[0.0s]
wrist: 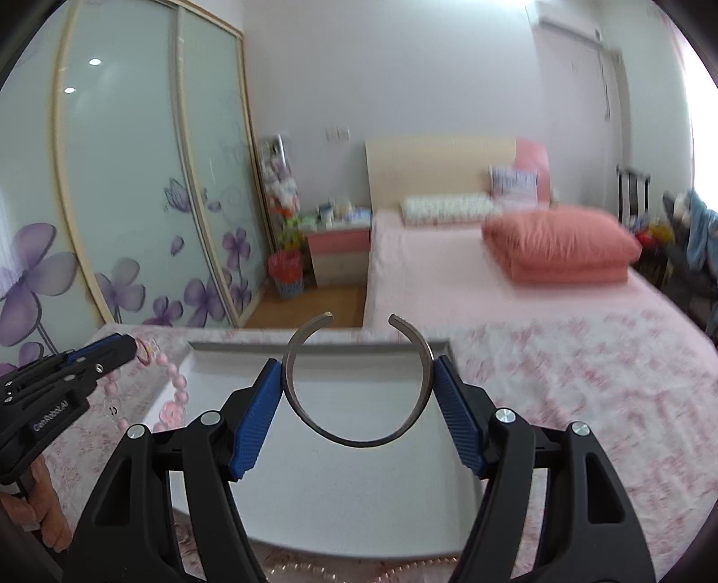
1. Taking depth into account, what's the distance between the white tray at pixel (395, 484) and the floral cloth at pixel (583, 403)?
roughly 0.20 m
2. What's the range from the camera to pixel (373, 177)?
roughly 1.91 m
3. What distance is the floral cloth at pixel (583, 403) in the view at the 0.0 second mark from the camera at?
roughly 0.19 m
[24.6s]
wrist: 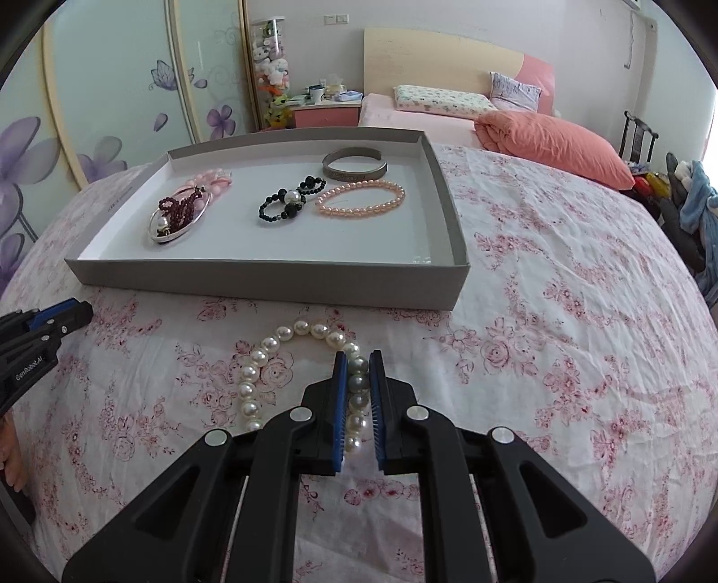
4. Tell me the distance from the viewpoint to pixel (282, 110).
roughly 1.62 m
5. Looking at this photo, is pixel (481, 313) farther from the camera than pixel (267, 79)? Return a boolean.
false
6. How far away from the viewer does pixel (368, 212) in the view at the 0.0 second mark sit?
roughly 1.98 m
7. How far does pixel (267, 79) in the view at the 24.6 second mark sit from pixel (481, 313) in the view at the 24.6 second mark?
roughly 2.13 m
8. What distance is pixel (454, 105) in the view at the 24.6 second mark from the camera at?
roughly 1.30 m
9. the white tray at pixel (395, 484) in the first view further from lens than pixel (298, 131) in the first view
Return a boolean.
false
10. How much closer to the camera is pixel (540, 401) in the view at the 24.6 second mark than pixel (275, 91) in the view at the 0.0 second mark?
1.57 m
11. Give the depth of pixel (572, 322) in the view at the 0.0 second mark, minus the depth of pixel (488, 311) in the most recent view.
0.15 m
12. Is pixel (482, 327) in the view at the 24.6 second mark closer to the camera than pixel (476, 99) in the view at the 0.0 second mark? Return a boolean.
true
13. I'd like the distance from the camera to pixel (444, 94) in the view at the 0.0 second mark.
roughly 1.61 m
